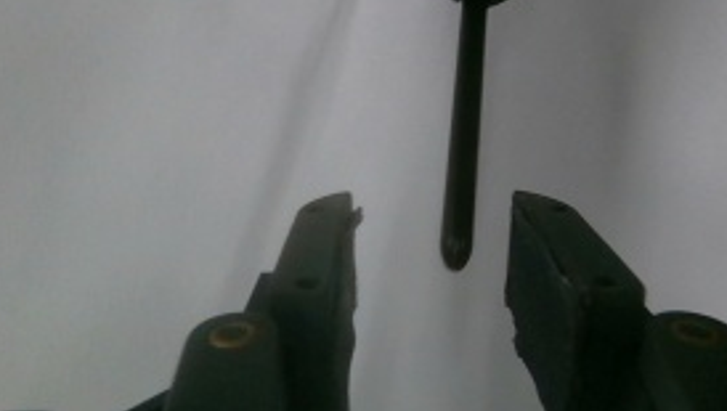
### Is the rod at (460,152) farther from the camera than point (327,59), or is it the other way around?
Point (327,59).

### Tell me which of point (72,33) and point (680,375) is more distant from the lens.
Point (72,33).

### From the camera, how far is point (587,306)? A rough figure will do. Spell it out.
Seven centimetres.

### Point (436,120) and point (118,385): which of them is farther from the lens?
Point (436,120).

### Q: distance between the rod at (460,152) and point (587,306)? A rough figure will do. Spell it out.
Five centimetres.

